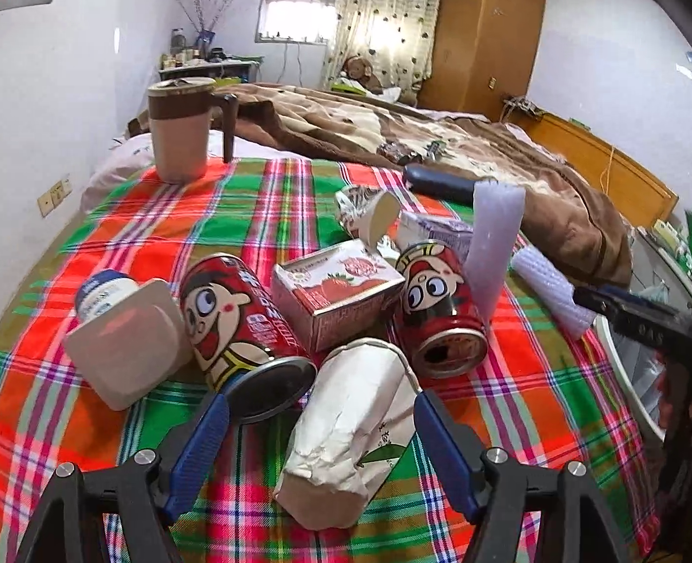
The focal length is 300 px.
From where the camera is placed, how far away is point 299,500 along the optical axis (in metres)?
0.09

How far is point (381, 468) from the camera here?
0.12 m

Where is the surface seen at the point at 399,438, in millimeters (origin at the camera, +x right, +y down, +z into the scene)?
(28, 77, 137)

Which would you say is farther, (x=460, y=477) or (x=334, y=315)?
(x=334, y=315)

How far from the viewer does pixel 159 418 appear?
12.5cm

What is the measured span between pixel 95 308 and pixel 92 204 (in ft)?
1.79

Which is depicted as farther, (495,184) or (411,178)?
(411,178)

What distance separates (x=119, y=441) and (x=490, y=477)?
16.5 cm

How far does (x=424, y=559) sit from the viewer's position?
0.09 metres

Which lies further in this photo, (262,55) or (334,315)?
(262,55)

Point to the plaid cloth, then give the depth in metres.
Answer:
(253, 204), 0.303 metres

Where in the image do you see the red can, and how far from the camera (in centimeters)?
[241, 323], 12.7 centimeters

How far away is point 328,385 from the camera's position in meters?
0.13

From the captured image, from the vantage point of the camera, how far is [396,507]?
0.11m

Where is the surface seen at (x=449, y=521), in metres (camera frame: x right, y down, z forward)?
(0.054, 0.115, 0.109)

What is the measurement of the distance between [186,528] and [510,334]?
255 mm

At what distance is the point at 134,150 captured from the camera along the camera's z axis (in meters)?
0.48

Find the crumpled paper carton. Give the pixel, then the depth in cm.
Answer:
(349,434), 10.5 cm

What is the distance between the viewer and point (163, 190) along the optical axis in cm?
31.3

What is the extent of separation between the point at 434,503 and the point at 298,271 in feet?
0.50
